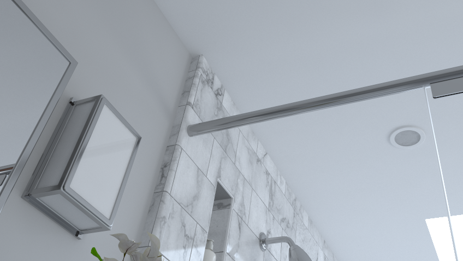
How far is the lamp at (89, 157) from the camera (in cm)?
107.0
